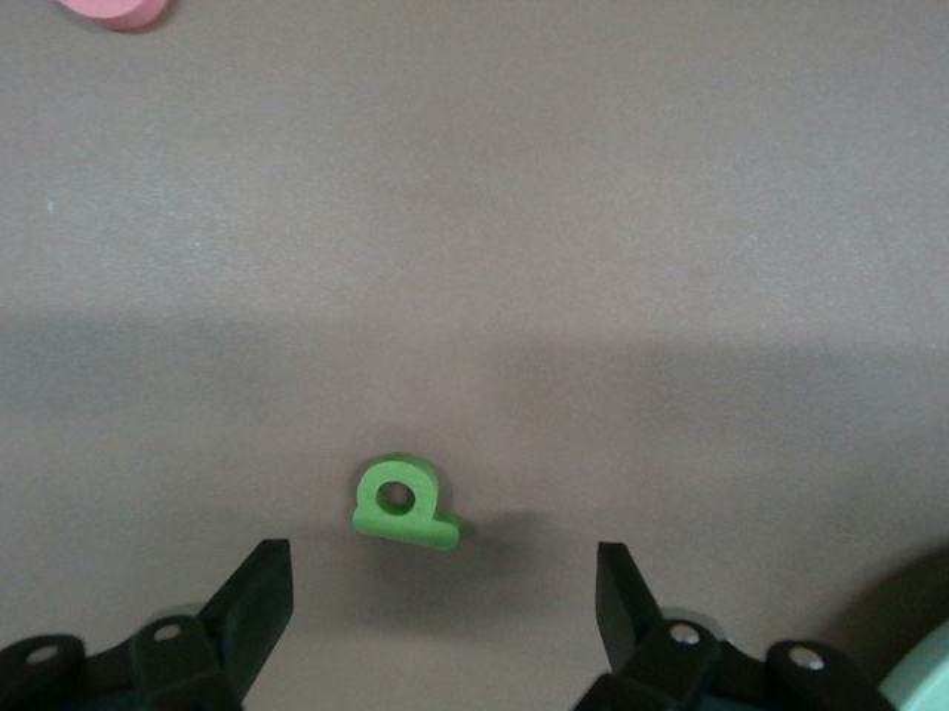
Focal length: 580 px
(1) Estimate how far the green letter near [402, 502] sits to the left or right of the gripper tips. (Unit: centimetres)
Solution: 1.4 to the left
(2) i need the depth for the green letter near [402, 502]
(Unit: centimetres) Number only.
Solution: 17.9
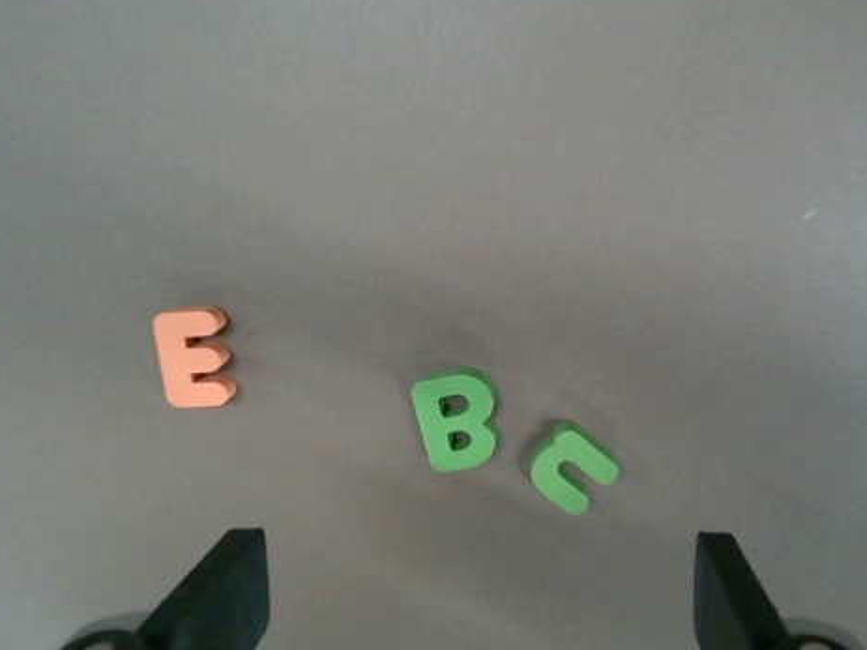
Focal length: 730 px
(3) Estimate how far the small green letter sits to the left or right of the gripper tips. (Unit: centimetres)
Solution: 1.8 to the right
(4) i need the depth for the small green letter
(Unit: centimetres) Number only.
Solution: 23.6
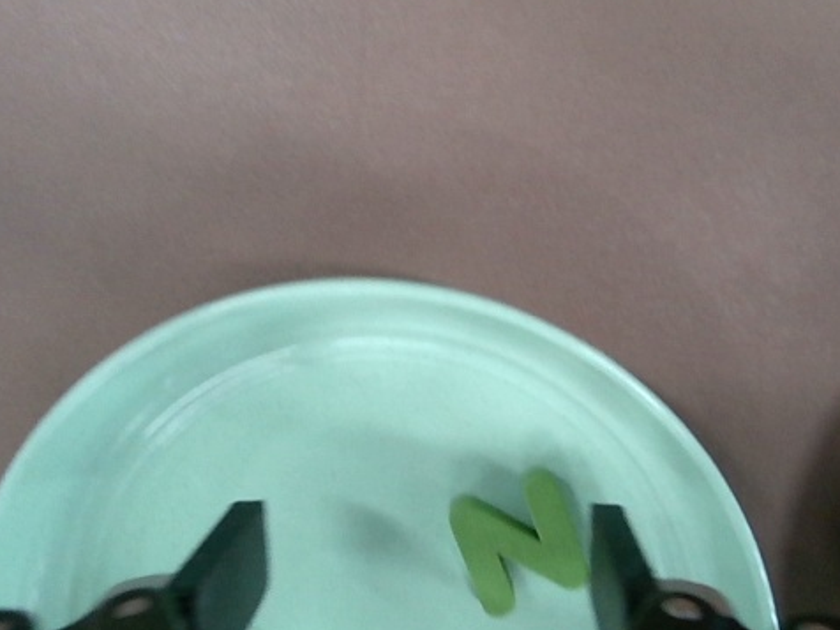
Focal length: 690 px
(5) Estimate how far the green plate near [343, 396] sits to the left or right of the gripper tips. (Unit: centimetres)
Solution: 2.2 to the left
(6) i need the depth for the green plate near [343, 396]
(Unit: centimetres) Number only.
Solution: 17.7
